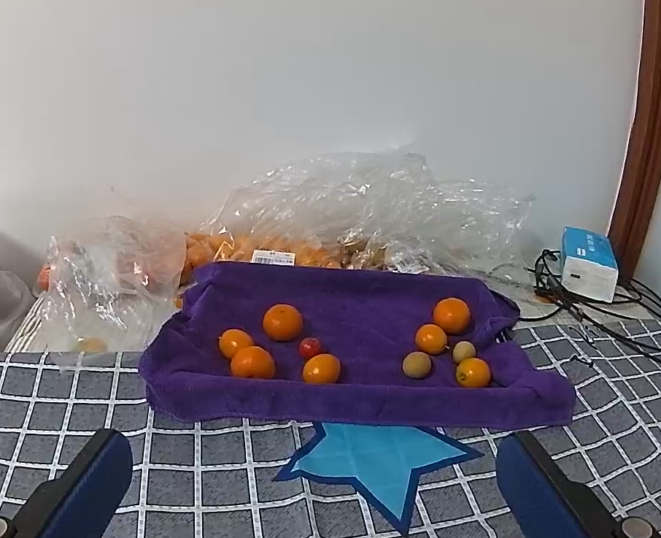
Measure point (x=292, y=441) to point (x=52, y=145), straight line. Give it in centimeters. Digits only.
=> 54.6
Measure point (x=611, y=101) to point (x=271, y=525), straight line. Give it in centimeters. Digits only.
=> 79.0
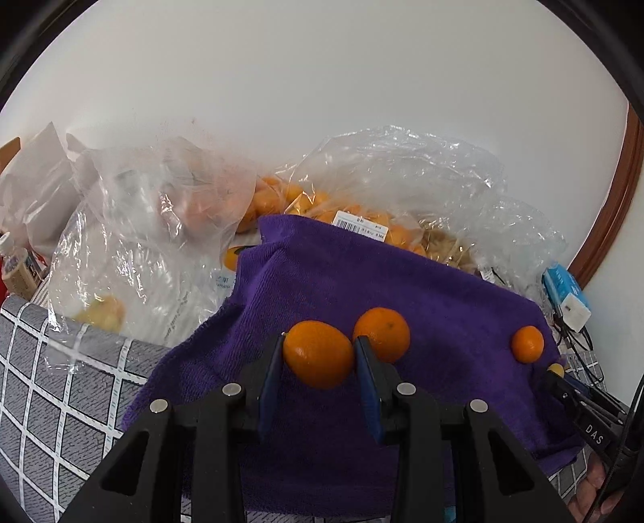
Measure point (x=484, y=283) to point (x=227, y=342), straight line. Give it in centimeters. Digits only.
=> 25.3
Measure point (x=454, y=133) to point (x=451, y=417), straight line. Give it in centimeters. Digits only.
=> 35.0
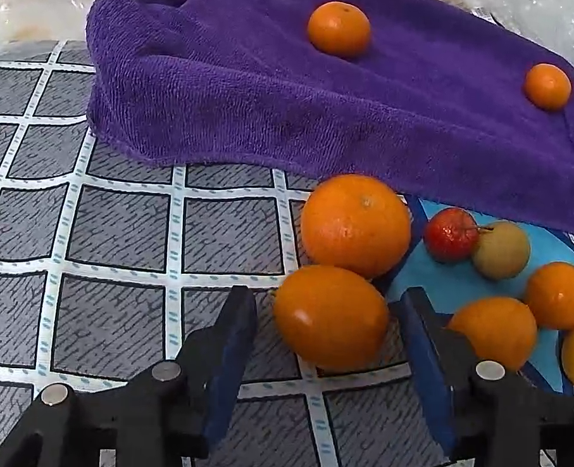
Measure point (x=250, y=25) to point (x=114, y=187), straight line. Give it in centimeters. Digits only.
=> 12.5
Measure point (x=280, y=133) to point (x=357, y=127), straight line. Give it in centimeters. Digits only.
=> 3.1
